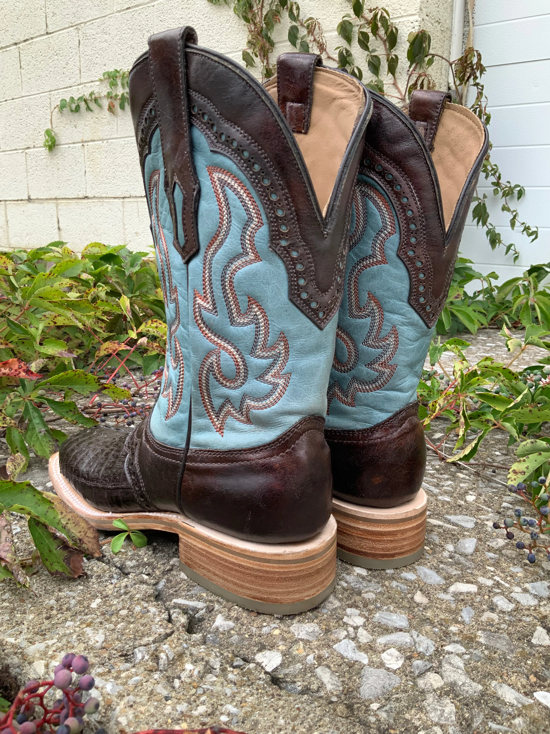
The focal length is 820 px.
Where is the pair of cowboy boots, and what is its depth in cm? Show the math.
Position in the image: (284, 318)
Endpoints: (253, 605), (310, 54)
Size in the image = √((310 − 253)² + (605 − 54)²) = 554 px
Real size ≈ 34.0 cm
Depth = focal length × real size ÷ size in the image = 820 × 34.0 ÷ 554 = 50.3 cm
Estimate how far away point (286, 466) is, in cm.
48.9
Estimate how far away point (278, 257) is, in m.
0.47
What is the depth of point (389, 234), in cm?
53.1
